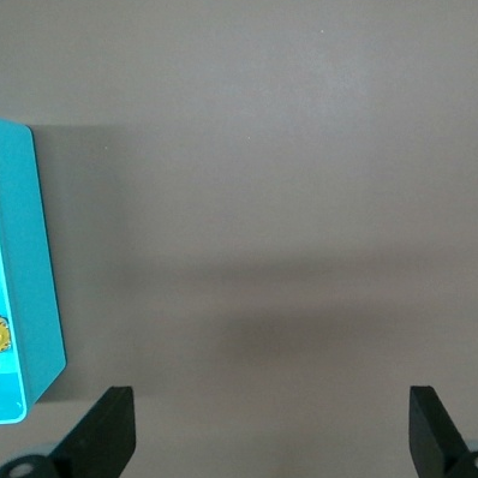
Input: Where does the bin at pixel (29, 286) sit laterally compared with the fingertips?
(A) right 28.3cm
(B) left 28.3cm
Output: (B) left 28.3cm
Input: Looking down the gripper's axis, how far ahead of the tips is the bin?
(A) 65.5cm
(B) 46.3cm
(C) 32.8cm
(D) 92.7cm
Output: (C) 32.8cm
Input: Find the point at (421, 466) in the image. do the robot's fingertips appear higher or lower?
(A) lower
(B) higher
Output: (B) higher
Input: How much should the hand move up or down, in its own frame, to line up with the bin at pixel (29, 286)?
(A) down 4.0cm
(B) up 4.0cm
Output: (A) down 4.0cm
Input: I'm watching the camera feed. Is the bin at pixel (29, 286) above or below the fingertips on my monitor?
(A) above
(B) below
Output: (A) above
